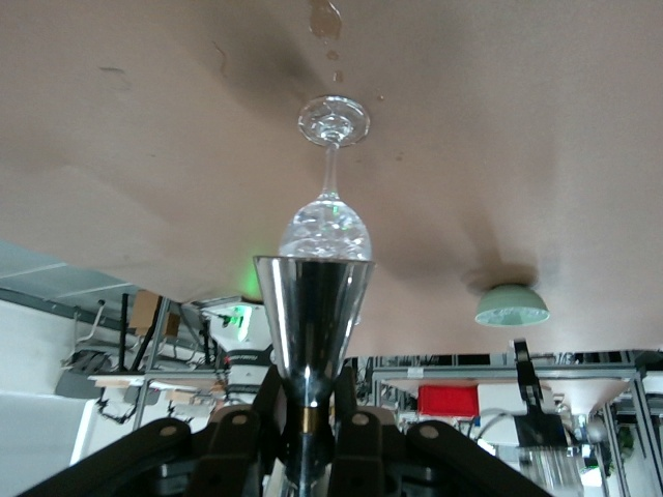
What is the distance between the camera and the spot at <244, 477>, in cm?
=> roughly 8.7 centimetres
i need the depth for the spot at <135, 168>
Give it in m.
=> roughly 0.480 metres
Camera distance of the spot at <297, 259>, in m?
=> roughly 0.123 metres
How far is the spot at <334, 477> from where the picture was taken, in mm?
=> roughly 85 millimetres
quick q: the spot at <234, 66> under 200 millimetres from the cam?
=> no
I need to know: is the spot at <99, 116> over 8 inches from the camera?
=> yes
